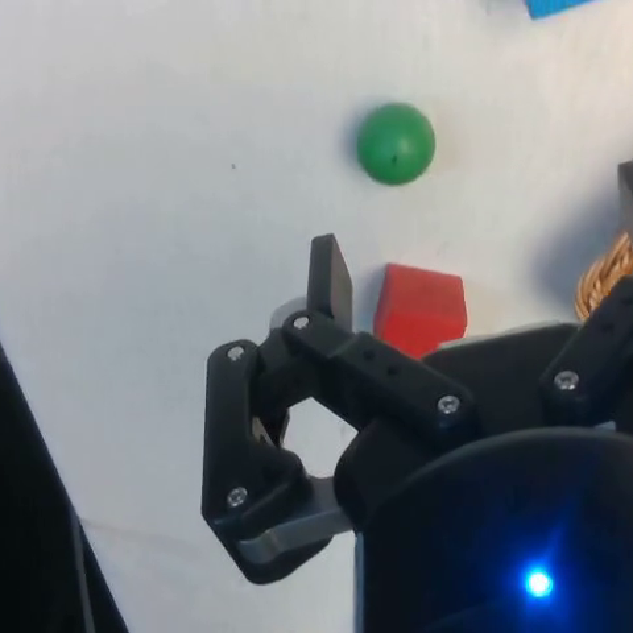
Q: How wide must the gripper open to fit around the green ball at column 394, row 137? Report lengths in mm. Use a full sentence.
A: The width of the green ball at column 394, row 137 is 41mm.
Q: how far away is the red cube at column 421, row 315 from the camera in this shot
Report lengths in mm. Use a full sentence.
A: The red cube at column 421, row 315 appears at a camera distance of 478mm.
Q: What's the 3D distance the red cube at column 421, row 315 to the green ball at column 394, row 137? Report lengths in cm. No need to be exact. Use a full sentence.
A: Going straight from the red cube at column 421, row 315 to the green ball at column 394, row 137 covers 11cm.
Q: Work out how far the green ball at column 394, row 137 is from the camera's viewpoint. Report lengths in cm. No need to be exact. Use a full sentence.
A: The green ball at column 394, row 137 has a depth from the camera of 42cm.
